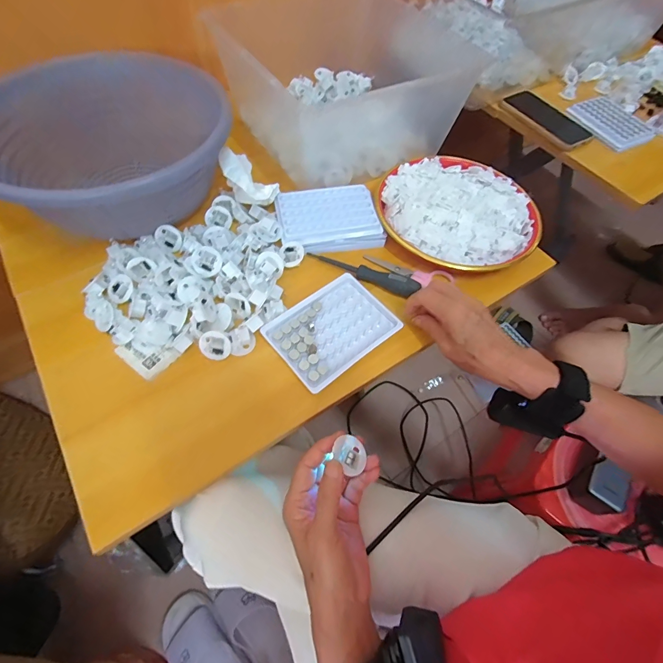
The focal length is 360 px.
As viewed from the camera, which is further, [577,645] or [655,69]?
[655,69]

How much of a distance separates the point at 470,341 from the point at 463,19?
742mm

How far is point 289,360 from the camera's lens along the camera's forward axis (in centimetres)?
38.1

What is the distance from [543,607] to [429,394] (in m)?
0.614

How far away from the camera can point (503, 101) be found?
67.4cm

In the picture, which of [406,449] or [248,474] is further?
[406,449]

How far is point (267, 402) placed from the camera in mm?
370

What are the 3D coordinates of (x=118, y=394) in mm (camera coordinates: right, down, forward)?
(-207, 61, 353)

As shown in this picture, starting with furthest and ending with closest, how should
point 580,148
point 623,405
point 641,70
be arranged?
1. point 641,70
2. point 580,148
3. point 623,405

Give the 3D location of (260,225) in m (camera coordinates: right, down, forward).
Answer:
(-0.086, -0.129, 0.443)

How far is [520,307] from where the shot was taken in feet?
3.508

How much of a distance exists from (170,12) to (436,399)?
34.04 inches

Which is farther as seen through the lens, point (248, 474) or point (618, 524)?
point (618, 524)

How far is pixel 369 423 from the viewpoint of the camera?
856mm

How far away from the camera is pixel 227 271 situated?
1.369 feet

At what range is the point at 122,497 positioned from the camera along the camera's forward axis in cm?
30.7

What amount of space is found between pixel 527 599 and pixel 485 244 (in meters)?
0.379

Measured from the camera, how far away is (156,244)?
1.464ft

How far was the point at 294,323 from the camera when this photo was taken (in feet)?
1.325

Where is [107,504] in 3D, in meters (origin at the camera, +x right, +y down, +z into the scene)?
(-0.186, 0.143, 0.302)

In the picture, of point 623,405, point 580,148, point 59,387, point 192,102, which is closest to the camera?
point 623,405

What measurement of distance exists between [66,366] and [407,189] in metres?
0.463

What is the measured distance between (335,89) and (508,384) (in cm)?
52.9
